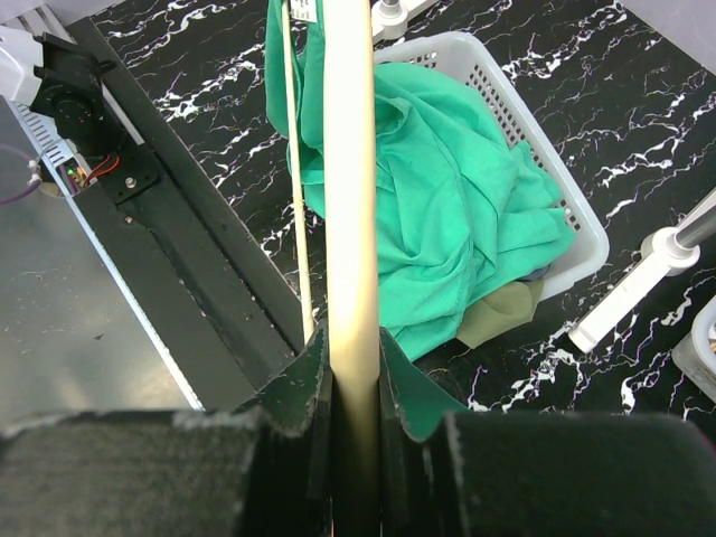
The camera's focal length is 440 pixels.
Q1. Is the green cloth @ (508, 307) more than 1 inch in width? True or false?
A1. true

